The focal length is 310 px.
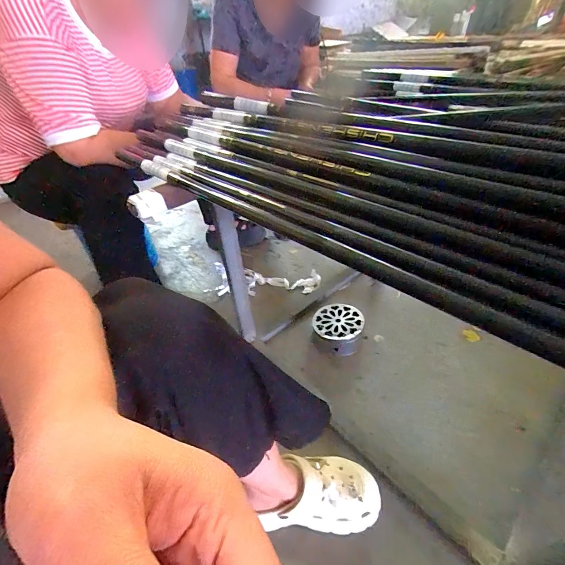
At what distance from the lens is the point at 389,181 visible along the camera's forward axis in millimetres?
312

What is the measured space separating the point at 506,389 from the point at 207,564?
827mm

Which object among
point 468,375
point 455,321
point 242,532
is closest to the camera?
point 242,532

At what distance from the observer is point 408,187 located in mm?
300

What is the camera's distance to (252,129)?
0.457 metres

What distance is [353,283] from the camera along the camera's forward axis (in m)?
1.001

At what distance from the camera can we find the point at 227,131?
1.551ft

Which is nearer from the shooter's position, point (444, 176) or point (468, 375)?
point (444, 176)

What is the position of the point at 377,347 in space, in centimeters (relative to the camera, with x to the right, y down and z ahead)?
(25.0, 17.2, 82.9)

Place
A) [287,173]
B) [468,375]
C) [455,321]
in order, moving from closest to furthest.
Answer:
1. [287,173]
2. [468,375]
3. [455,321]

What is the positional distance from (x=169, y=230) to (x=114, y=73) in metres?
0.679

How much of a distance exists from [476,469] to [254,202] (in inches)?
25.18

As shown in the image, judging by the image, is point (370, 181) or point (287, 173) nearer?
point (370, 181)

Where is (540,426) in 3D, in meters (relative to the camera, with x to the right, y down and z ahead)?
(0.528, 0.294, 0.642)

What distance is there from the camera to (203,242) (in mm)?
1265

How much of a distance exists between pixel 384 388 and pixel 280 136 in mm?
602

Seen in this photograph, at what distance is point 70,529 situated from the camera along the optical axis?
0.091 m

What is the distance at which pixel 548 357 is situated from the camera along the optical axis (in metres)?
0.296

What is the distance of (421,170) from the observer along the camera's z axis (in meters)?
0.296

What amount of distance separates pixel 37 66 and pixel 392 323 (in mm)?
966

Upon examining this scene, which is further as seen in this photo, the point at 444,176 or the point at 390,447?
the point at 390,447

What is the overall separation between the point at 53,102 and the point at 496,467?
1.100 meters

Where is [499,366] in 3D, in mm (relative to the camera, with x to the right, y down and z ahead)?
(523, 202, 756)
